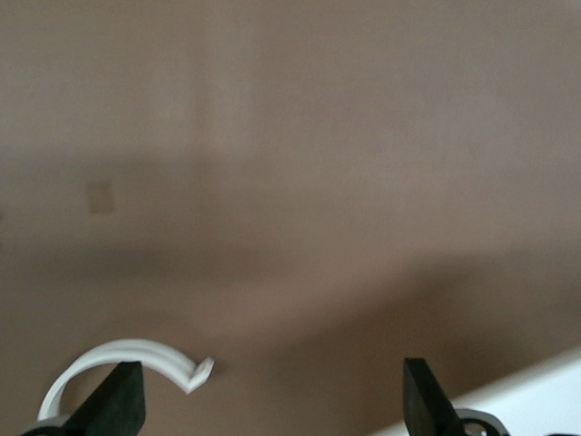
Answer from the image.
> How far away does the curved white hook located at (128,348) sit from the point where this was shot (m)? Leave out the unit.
0.431
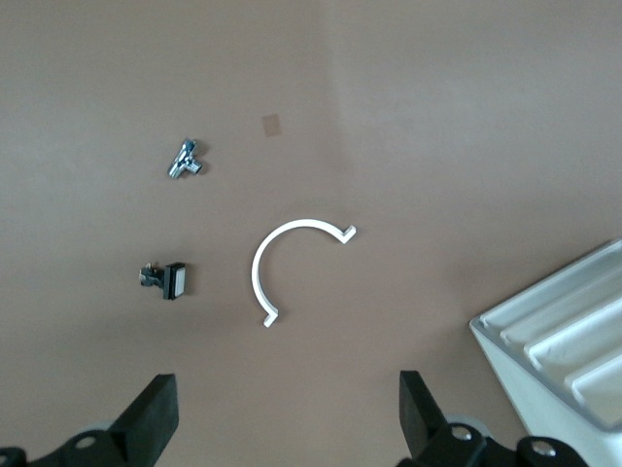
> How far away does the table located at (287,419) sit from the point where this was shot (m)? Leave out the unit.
0.607
